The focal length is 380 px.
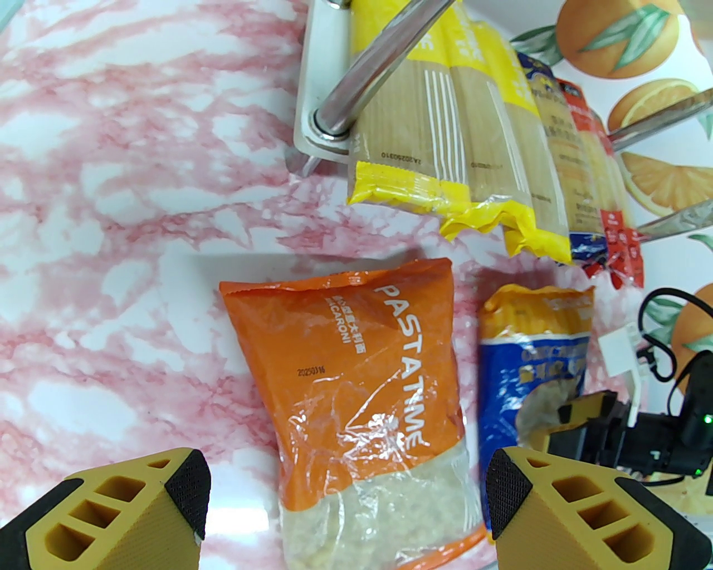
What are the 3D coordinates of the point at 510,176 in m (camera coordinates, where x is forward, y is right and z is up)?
(0.251, 0.122, 0.082)

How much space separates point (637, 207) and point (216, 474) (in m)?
0.926

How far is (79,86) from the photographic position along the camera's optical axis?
8.51 inches

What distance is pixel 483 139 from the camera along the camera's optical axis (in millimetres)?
252

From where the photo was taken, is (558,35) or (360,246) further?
(558,35)

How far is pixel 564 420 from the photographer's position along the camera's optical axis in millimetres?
334

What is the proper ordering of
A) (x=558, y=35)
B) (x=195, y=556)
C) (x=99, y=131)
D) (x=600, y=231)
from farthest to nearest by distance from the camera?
(x=558, y=35) > (x=600, y=231) > (x=99, y=131) > (x=195, y=556)

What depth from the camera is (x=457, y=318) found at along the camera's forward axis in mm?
338

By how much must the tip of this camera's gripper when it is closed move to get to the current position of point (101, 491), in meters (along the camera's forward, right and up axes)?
(-0.032, -0.050, 0.000)

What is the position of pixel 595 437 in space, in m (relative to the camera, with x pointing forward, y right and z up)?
(0.247, 0.214, -0.129)

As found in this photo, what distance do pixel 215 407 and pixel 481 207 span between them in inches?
9.02

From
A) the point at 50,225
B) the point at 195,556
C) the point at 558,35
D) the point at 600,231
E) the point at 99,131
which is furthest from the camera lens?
the point at 558,35

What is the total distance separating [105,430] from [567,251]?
39.4cm

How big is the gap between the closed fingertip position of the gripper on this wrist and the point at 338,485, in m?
0.152

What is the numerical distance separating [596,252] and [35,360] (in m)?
0.489

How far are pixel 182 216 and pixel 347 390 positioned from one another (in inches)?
6.47

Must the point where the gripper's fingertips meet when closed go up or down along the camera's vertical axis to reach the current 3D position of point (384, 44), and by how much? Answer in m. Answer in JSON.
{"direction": "up", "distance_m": 0.168}

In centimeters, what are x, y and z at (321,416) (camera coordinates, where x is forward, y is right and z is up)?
(21.5, -1.5, -7.7)

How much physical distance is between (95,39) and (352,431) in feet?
1.328

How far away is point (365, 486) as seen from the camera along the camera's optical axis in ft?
0.756

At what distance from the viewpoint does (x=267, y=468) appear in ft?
0.792

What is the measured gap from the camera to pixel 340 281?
0.834ft

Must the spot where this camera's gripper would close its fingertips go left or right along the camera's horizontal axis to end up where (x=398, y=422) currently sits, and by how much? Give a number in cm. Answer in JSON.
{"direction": "right", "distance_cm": 4.0}

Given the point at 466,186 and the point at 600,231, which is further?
the point at 600,231

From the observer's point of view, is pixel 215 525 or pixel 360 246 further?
pixel 360 246

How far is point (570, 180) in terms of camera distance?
0.315m

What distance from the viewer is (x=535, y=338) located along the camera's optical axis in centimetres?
32.3
